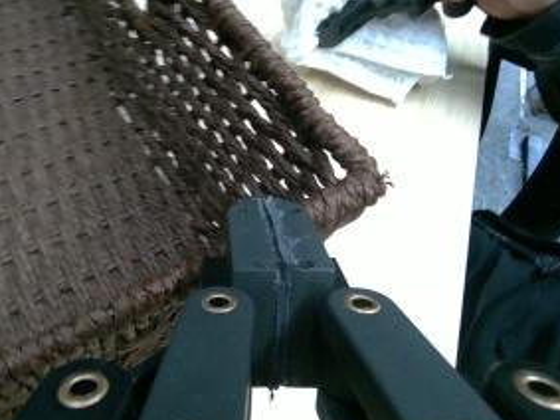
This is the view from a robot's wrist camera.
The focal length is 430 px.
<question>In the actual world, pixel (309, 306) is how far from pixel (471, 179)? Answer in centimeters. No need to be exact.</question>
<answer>30 centimeters</answer>
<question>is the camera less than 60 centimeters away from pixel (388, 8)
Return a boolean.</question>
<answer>true</answer>
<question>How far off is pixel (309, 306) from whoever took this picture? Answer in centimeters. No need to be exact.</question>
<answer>8 centimeters</answer>
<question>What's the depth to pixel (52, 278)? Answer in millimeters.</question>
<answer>197 millimeters</answer>
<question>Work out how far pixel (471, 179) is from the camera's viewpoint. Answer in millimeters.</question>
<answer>344 millimeters</answer>
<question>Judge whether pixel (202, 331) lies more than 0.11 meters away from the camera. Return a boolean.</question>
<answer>false</answer>
